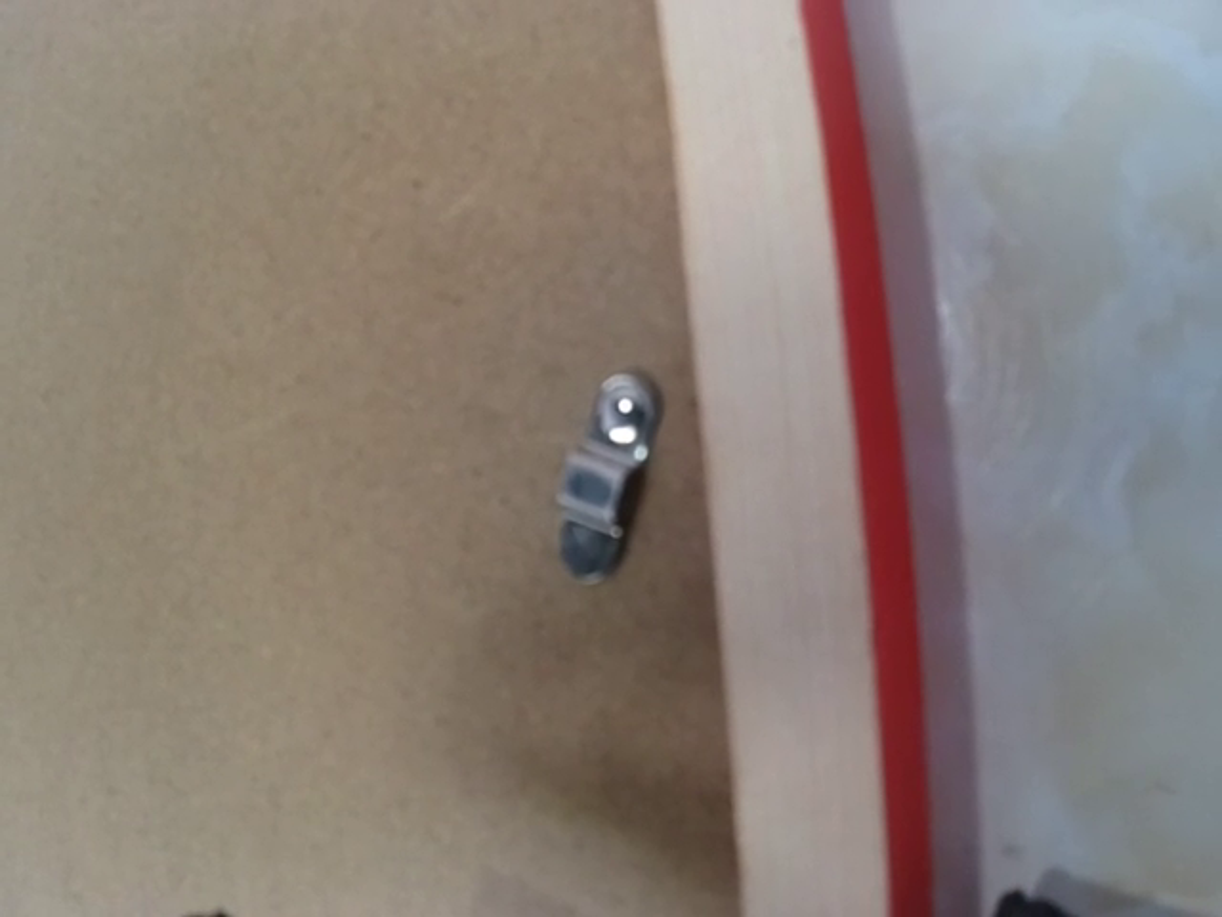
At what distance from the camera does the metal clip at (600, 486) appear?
The depth is 10.2 centimeters.
